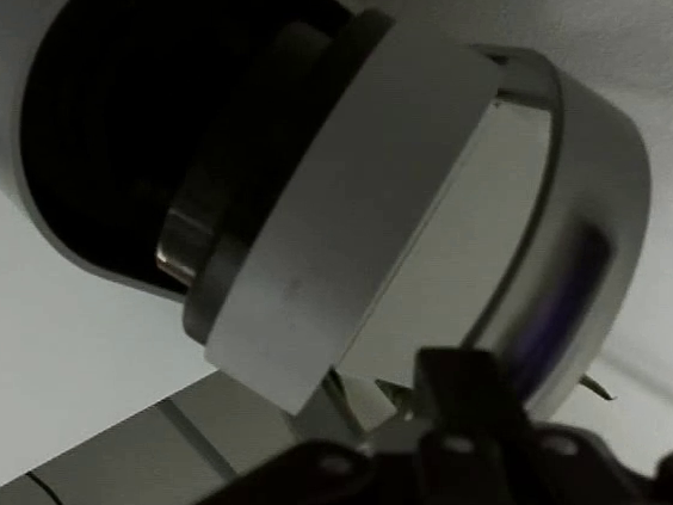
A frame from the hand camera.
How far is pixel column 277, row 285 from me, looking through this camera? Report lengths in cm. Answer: Around 22.1 cm
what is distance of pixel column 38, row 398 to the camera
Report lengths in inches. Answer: Around 25.3 in
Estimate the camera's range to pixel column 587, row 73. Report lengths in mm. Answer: Around 746 mm
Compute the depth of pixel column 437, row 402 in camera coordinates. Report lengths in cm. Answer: Around 14.7 cm
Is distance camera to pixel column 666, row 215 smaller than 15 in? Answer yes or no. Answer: No
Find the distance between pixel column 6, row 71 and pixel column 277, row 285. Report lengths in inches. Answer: Around 3.8 in
